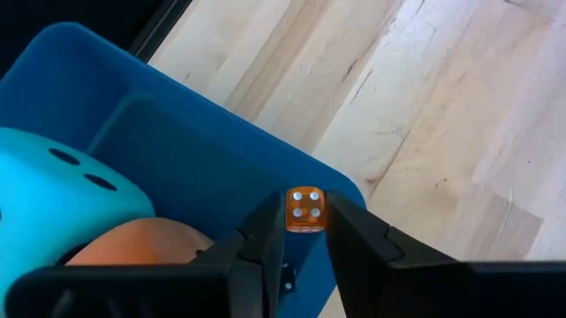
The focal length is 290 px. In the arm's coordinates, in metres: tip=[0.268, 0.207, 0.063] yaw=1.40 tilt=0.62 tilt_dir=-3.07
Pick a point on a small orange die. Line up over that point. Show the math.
Small orange die: pixel (305, 209)
Going straight down, the gripper lands at: (309, 206)
Gap right in the picture: about -0.001 m
Gap up in the picture: about -0.002 m
Picture right, in the arm's axes = (cos(yaw), sin(yaw)) = (cos(1.40), sin(1.40)) = (0.170, 0.985)
Picture up, in the arm's axes = (-sin(yaw), cos(yaw)) = (-0.985, 0.170)
Move = gap right * picture right + gap up * picture up = -0.001 * (0.170, 0.985) + (-0.002) * (-0.985, 0.170) = (0.002, -0.001) m
Target = tip + move = (0.268, 0.207) + (0.002, -0.001) = (0.270, 0.206) m
Length of the move = sqrt(0.002^2 + (-0.001)^2) = 0.002 m
Already lined up (within 0.02 m)? 0.002 < 0.02, so yes
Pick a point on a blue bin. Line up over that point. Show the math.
Blue bin: pixel (177, 150)
Going straight down, the gripper lands at: (309, 206)
Gap right in the picture: about -0.094 m
Gap up in the picture: about 0.043 m
Picture right, in the arm's axes = (cos(yaw), sin(yaw)) = (cos(1.40), sin(1.40)) = (0.170, 0.985)
Picture up, in the arm's axes = (-sin(yaw), cos(yaw)) = (-0.985, 0.170)
Move = gap right * picture right + gap up * picture up = -0.094 * (0.170, 0.985) + 0.043 * (-0.985, 0.170) = (-0.058, -0.085) m
Target = tip + move = (0.268, 0.207) + (-0.058, -0.085) = (0.210, 0.122) m
Length of the move = sqrt((-0.058)^2 + (-0.085)^2) = 0.103 m
Already lined up (within 0.02 m)? 0.103 >= 0.02, so no
